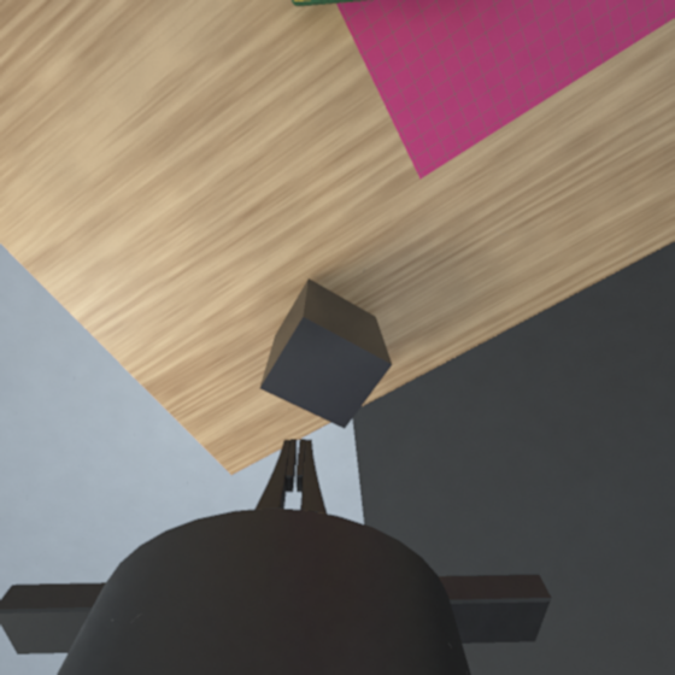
To grab pixel 655,558, do I steer left or right?

right

How much lateral travel brings the tool tip in line with the block at 326,356? Measure in cm.

right: 1.0 centimeters

Up or down in the image to point at pixel 655,558?

down

